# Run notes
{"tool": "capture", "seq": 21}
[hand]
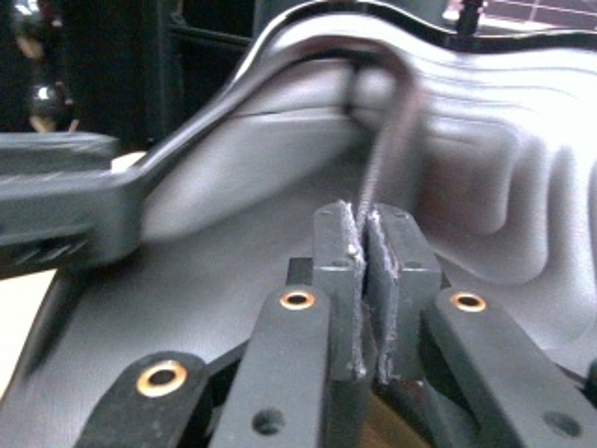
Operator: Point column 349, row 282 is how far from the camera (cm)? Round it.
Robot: Approx. 8 centimeters
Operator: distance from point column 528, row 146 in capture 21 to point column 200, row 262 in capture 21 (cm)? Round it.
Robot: Approx. 18 centimeters
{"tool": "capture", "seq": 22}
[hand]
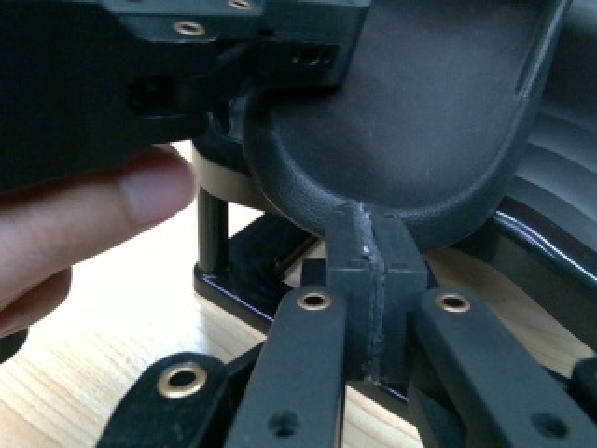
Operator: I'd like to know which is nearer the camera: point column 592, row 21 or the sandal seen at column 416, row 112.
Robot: The sandal seen at column 416, row 112
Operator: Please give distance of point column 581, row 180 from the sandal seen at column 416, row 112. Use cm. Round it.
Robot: Approx. 7 centimeters
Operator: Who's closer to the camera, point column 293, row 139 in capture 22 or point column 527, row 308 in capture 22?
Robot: Point column 293, row 139 in capture 22
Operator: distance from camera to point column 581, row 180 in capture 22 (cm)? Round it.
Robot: Approx. 15 centimeters
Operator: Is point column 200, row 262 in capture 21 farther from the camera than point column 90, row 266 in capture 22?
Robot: No
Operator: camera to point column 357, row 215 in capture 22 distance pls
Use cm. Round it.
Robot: Approx. 12 centimeters
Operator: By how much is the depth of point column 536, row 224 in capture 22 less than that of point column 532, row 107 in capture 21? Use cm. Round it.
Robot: 11 centimeters
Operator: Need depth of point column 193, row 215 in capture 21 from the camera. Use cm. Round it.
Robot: Approx. 16 centimeters
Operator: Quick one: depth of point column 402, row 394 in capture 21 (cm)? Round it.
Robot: Approx. 12 centimeters
